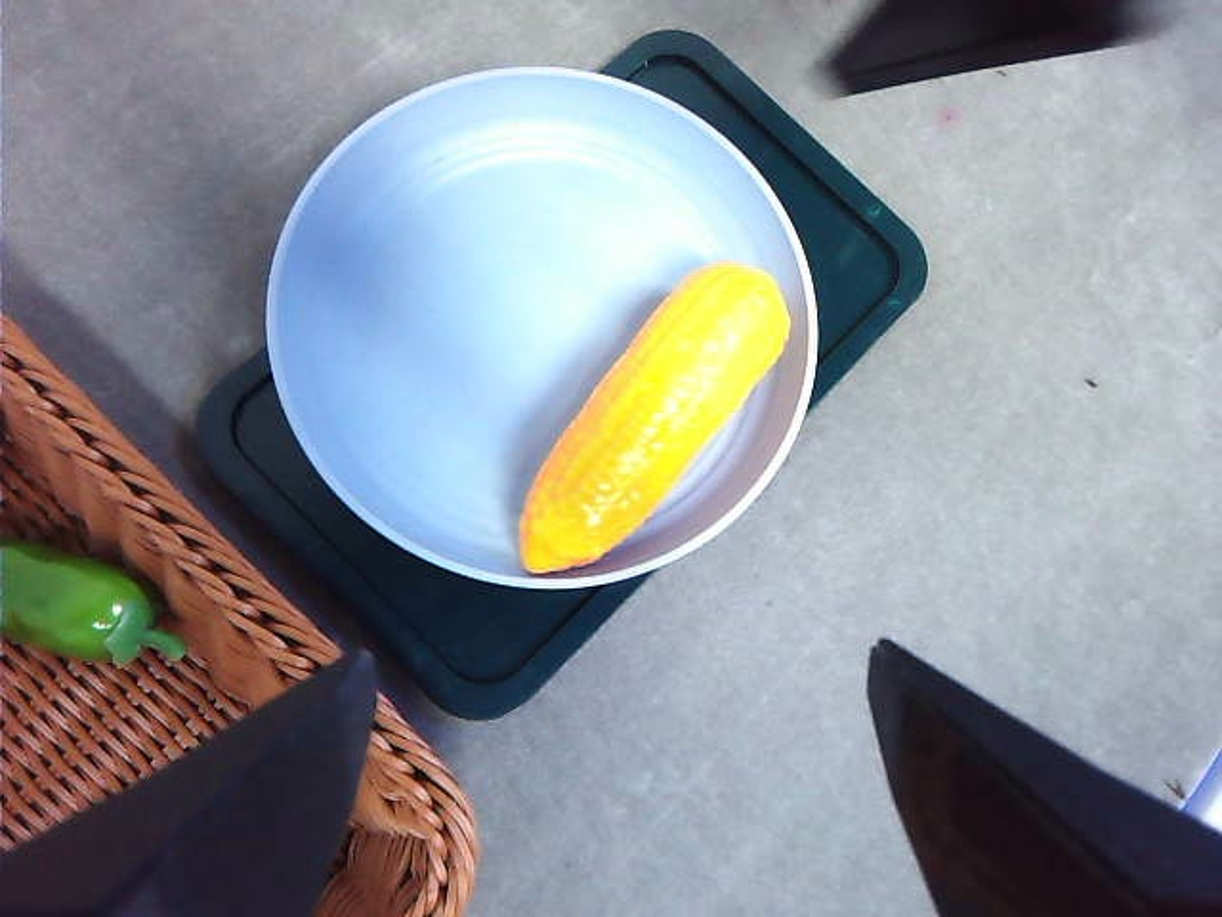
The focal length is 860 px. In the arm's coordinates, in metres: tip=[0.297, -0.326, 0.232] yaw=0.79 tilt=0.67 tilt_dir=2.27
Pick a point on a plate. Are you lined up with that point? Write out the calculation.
Plate: at (442, 289)
Spot straight below the gripper: (594, 711)
Error right in the picture ~ -0.061 m
Error up in the picture ~ 0.162 m
Picture right, in the arm's axes = (cos(yaw), sin(yaw)) = (cos(0.79), sin(0.79)) = (0.704, 0.710)
Picture up, in the arm's axes = (-sin(yaw), cos(yaw)) = (-0.710, 0.704)
Move = error right * picture right + error up * picture up = -0.061 * (0.704, 0.710) + 0.162 * (-0.710, 0.704) = (-0.158, 0.071) m
Goal = tip + move = (0.297, -0.326) + (-0.158, 0.071) = (0.139, -0.255) m
Length of the move = sqrt((-0.158)**2 + 0.071**2) = 0.173 m
Lined up (within 0.02 m)? 0.173 >= 0.02, so no
